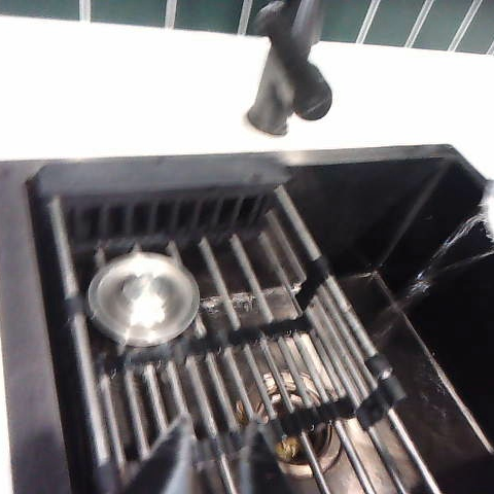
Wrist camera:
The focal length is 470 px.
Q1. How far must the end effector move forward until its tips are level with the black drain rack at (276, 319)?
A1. 0.268 m forward.

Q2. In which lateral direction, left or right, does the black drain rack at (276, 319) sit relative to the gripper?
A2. Confirmed: right.

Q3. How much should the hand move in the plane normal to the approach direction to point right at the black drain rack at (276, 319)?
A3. Go 0.016 m right and 0.177 m down.

